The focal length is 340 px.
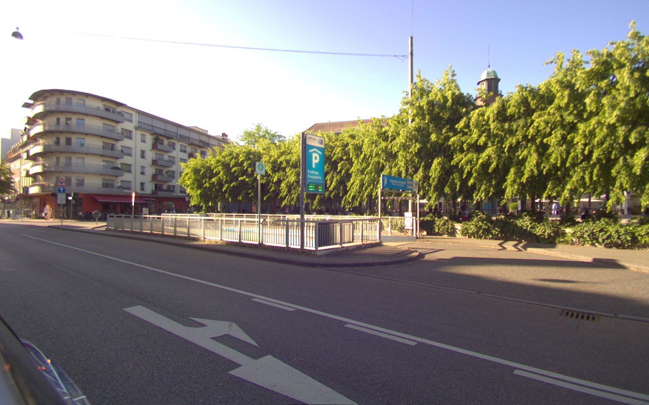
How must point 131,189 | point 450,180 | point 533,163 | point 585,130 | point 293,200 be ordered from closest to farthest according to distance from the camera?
point 585,130 → point 533,163 → point 450,180 → point 293,200 → point 131,189

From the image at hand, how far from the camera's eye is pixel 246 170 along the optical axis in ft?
101

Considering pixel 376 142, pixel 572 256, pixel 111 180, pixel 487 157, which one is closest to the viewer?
pixel 572 256

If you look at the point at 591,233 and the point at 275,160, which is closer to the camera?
the point at 591,233

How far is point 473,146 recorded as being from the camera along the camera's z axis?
1555cm

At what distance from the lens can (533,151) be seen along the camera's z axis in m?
13.1

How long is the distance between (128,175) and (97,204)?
23.6 ft

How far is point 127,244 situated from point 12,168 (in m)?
79.8

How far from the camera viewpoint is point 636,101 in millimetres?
10685

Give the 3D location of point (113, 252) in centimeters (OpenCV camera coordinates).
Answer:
(-734, 179, 1203)

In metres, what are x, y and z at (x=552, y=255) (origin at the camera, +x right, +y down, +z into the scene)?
(7.46, 1.70, 10.78)

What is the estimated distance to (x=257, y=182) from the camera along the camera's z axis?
1181 inches

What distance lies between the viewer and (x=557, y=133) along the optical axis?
12595 mm

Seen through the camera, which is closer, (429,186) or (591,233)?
(591,233)

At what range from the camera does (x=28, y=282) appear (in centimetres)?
693

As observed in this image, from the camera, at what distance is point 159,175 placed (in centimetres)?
6483

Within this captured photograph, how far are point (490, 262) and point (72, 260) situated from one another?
40.4ft

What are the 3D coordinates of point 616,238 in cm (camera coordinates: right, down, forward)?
(1023, 125, 1162)

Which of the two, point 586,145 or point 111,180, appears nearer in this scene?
point 586,145

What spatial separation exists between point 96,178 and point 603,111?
193ft

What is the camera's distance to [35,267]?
869cm

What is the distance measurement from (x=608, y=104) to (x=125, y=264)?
55.9 ft

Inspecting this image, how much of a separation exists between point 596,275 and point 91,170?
2280 inches
